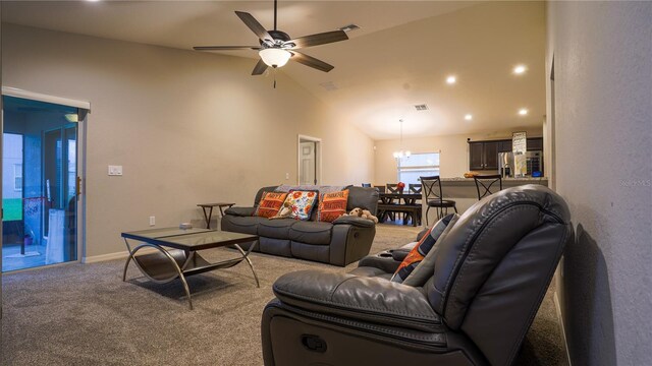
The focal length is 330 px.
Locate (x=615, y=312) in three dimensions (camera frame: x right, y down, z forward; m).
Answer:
(0.63, 0.28, 0.71)

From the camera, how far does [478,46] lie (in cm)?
522

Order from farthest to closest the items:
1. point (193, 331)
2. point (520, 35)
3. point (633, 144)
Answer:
point (520, 35) → point (193, 331) → point (633, 144)

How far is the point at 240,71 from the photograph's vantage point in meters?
5.74

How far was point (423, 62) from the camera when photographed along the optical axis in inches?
229

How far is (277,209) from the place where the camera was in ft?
14.7

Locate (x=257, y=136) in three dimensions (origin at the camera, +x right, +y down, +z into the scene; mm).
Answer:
(-1285, -866, 6086)

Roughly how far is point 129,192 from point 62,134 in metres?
1.00

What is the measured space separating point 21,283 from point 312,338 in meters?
3.49

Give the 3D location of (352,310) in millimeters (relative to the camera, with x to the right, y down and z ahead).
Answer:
(85, 402, 1025)

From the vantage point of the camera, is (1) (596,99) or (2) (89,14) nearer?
(1) (596,99)

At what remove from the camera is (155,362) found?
5.65 ft

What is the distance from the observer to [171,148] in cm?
481

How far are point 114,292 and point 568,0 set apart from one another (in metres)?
3.66

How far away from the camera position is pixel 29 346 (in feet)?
6.25

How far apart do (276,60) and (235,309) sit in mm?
2334

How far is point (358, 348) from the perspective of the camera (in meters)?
1.03

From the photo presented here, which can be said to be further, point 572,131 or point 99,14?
point 99,14

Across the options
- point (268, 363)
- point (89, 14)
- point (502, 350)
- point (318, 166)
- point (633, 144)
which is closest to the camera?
point (633, 144)

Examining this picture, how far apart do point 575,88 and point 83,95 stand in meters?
4.81

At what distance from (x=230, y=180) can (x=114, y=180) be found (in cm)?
177

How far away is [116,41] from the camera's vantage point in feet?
13.9

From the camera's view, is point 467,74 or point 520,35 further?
point 467,74
